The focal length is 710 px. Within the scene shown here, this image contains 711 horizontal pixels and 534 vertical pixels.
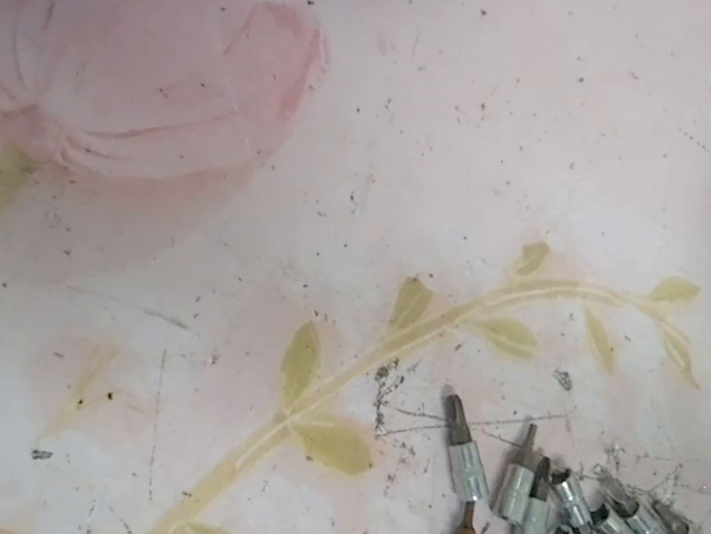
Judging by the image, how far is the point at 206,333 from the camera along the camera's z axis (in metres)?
0.215

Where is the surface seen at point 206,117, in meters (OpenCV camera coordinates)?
(-0.048, -0.044, 0.225)

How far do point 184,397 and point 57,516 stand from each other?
0.150 feet

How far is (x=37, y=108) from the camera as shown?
0.668 feet

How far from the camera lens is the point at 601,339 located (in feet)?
0.925

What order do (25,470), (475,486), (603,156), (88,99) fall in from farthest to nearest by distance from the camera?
(603,156), (475,486), (88,99), (25,470)

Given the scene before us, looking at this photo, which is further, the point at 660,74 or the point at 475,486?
the point at 660,74

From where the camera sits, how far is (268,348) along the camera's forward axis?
0.732ft

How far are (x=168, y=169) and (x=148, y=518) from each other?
0.320 ft

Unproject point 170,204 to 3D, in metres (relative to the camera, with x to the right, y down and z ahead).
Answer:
(-0.057, -0.017, 0.216)

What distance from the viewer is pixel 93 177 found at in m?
0.208

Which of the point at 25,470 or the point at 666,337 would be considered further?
the point at 666,337

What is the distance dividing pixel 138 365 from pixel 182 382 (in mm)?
14

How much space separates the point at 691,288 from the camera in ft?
1.007

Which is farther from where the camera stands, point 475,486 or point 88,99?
point 475,486

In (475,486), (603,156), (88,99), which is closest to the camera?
(88,99)

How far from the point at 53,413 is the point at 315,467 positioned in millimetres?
81

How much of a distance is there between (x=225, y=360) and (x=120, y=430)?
0.119ft

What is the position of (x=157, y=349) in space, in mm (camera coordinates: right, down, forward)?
(-59, 23, 208)

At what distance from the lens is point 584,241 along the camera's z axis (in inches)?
11.21

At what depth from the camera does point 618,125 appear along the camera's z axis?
11.88 inches

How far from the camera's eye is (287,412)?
22.3 centimetres

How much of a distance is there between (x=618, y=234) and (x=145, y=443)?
0.656ft
